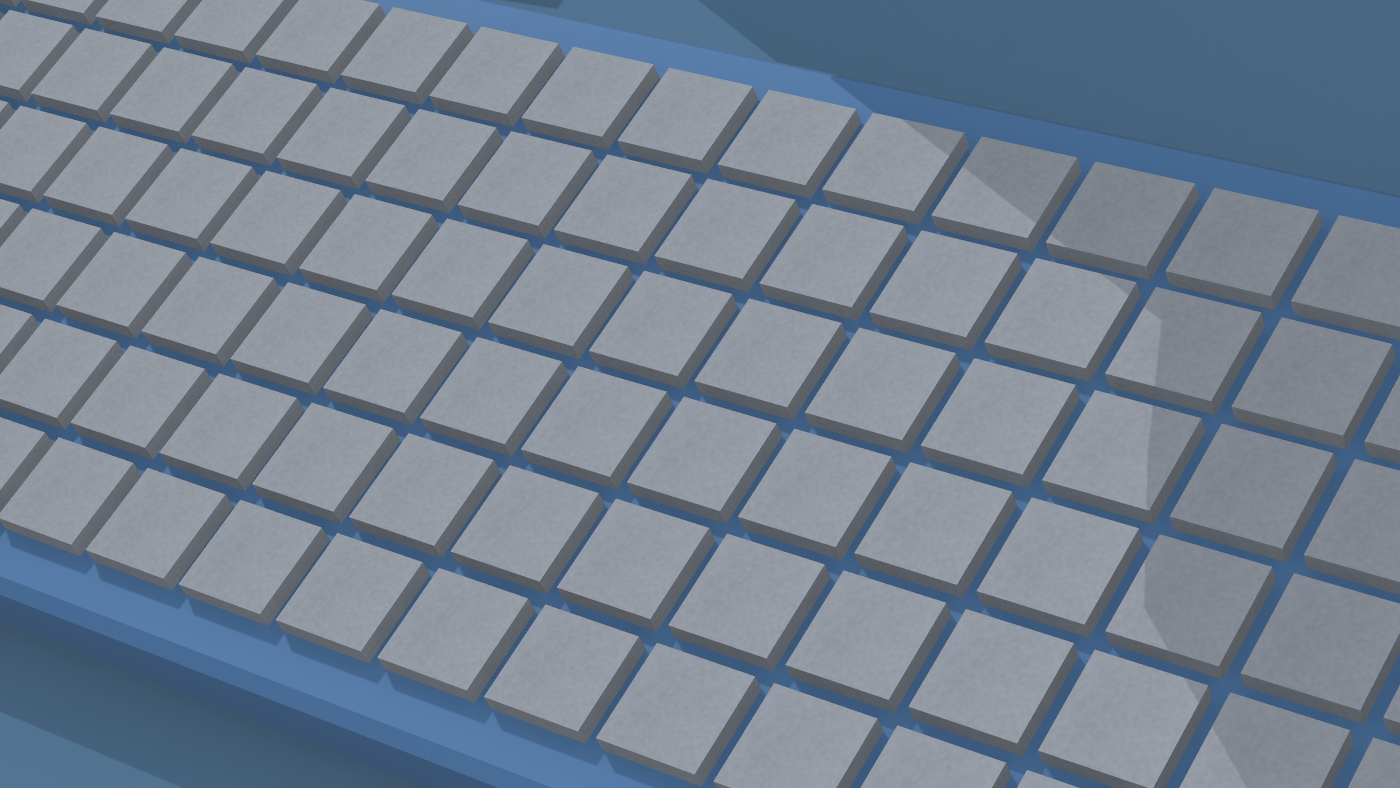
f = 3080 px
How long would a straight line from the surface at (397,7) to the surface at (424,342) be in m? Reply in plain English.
Roughly 0.081 metres.
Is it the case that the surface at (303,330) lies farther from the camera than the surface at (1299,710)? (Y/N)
Y
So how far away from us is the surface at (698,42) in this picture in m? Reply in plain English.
0.516 metres, roughly.
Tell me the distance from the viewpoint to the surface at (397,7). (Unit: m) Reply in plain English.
Its depth is about 0.519 metres.
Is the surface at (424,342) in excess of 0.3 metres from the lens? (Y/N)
Y
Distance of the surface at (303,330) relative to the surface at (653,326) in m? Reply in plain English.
Somewhere around 0.058 metres.
